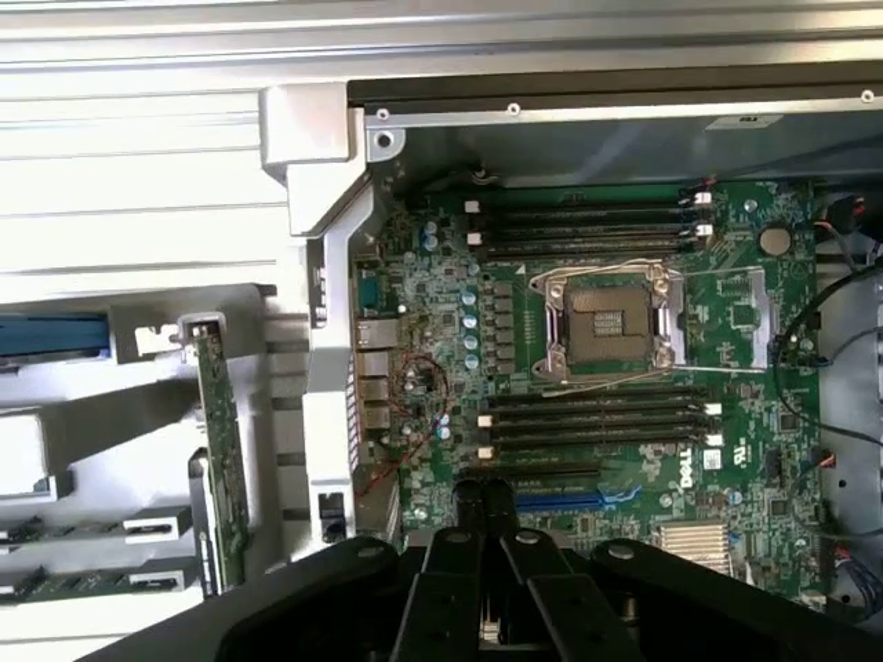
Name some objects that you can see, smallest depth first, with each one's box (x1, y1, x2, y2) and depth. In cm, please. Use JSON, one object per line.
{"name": "blue plastic part", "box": [0, 314, 110, 357], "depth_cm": 26.4}
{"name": "green circuit board", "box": [189, 321, 248, 592], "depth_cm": 31.6}
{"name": "blue plastic part", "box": [357, 276, 379, 309], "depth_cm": 35.4}
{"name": "blue plastic part", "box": [515, 485, 642, 513], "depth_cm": 35.6}
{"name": "silver metal heatsink", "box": [658, 520, 733, 576], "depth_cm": 35.9}
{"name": "green circuit board", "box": [356, 182, 826, 608], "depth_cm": 36.1}
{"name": "green circuit board", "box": [0, 561, 186, 605], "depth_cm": 36.1}
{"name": "green computer motherboard", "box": [356, 182, 826, 608], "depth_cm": 36.4}

